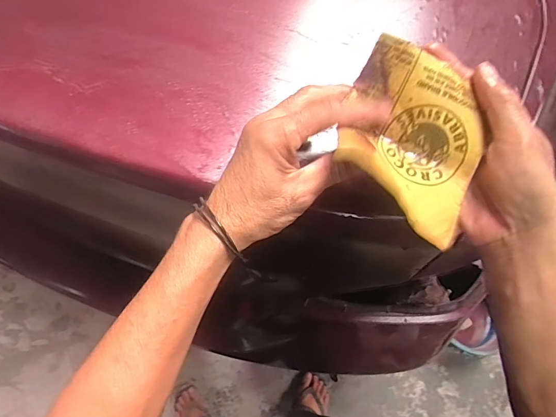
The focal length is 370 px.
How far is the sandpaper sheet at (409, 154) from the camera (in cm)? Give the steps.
Edge pixels: (383, 33), (445, 249)
Physical size ~ 17.0 cm
Size in pixels = sqrt((445 - 383)**2 + (249 - 33)**2) = 225 px
Distance = focal length * physical size / size in pixels = 370 * 17.0 / 225 = 28.0 cm
